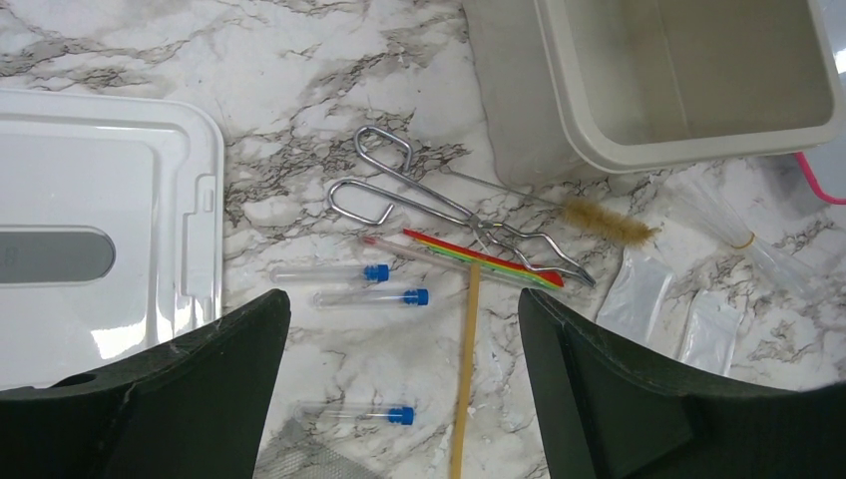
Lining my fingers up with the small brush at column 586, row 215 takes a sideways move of 142 mm to the right.
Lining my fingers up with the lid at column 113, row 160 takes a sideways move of 197 mm to the left.
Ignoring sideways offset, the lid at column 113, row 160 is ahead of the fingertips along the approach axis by 142 mm.
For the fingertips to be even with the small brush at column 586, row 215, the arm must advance 168 mm.
